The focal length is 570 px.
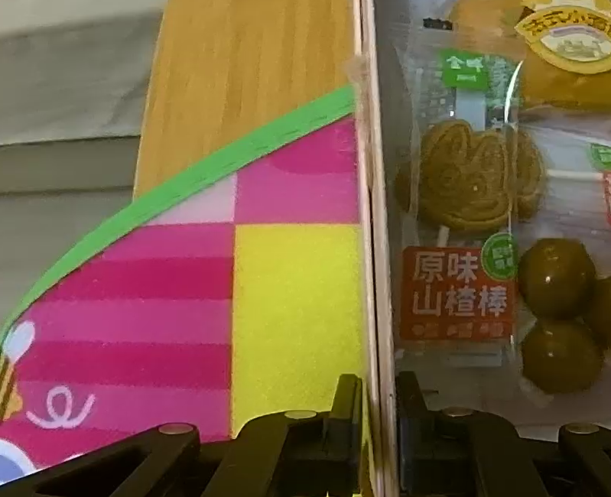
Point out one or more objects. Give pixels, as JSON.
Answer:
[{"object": "cartoon play mat", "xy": [157, 297]}, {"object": "yellow label", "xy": [562, 48]}, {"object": "rabbit-shaped hawthorn lollipop packet", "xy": [466, 220]}, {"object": "wooden table", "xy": [256, 6]}]

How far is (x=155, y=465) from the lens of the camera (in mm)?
82

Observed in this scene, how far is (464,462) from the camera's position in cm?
9.4

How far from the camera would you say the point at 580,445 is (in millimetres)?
82

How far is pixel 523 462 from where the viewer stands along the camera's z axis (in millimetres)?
80

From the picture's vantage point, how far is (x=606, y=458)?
0.076 meters

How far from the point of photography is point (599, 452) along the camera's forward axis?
7.9cm

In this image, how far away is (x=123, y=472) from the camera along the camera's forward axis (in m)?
0.085
